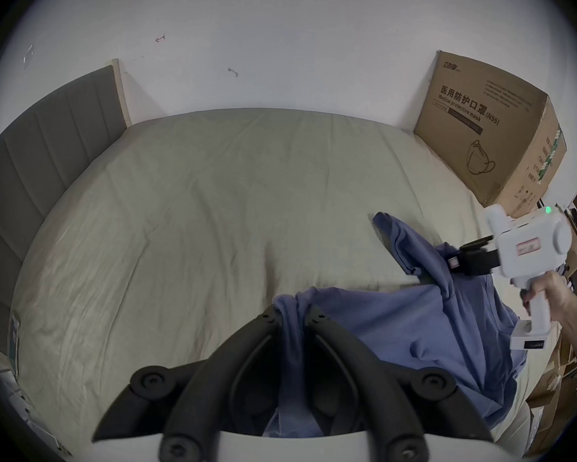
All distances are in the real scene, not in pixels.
how far the point at (324, 253) from the point at (290, 135)
Tell me briefly. Somewhere around 40.2 cm.
how far the point at (162, 308) from the point at (402, 283)
Tell me briefly. Somewhere around 33.2 cm.
how far the point at (195, 228) from the point at (360, 141)
Tell me briefly. Somewhere around 54.7 cm.
So how far away from us is the point at (195, 228) in this picture? Answer in a sentence. It's roughly 27.8 cm from the lens.
How much distance separates the camera from the point at (324, 253)? Tell me briefly. 26.8 cm.
Under 42 cm from the camera, the point at (347, 208)? Yes.
